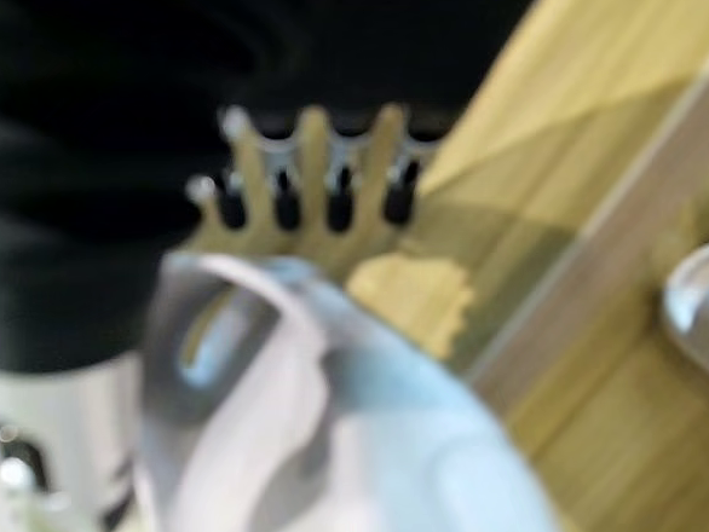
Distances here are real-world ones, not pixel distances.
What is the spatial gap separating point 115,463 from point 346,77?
0.12 m

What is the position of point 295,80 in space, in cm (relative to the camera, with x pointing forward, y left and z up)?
(7.1, 1.1, 3.4)

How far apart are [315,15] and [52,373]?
89 mm

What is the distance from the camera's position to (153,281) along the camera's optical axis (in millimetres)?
75

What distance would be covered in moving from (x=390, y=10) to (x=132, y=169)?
49mm

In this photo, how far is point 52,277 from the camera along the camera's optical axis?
0.06 metres

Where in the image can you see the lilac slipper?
(355, 441)

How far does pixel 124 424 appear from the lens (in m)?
0.10

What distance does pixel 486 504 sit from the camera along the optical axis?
0.12 m

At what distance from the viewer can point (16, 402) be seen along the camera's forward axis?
0.08 m

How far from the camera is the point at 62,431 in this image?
0.298 feet

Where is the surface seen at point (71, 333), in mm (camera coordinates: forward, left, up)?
(74, 58, -14)

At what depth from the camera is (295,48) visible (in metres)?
0.07

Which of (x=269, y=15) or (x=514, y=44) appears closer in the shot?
(x=269, y=15)

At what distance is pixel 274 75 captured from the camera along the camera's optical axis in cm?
6.8

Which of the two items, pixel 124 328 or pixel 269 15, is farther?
pixel 124 328

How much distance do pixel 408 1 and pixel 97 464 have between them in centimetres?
13.5

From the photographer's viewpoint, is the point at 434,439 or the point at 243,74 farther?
the point at 434,439
